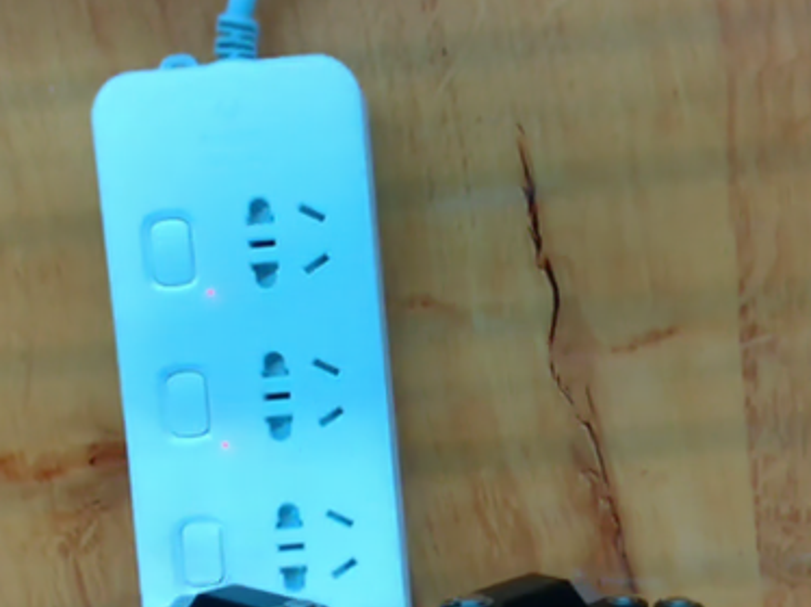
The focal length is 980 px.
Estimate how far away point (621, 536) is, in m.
0.30
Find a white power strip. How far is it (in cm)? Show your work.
Pixel: (339, 261)
Opposite edges: (111, 296), (378, 268)
Apparent size = sqrt((378 - 111)^2 + (296 - 268)^2) = 268 px
Actual size: about 7.4 cm
Depth = focal length * actual size / apparent size = 980 * 7.4 / 268 = 27.1 cm
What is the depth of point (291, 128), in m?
0.26
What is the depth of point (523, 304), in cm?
29.4
